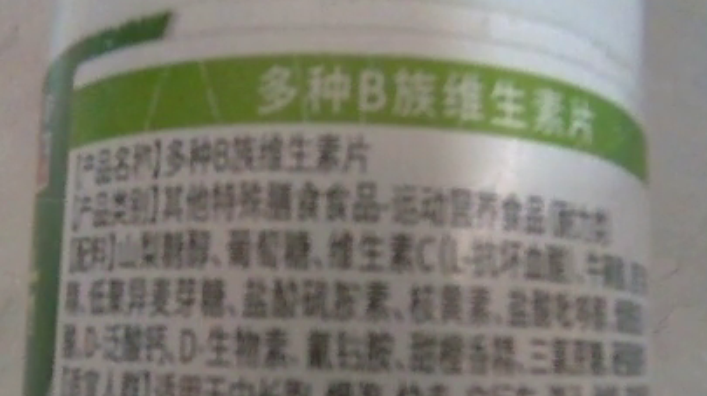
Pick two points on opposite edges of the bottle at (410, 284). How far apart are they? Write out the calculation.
Actual size ≈ 5.0 cm
Edges: (34, 284), (645, 284)
Size in the image = 645 − 34 = 611 px
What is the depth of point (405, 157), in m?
0.046
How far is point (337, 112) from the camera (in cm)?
4.6
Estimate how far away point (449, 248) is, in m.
0.046
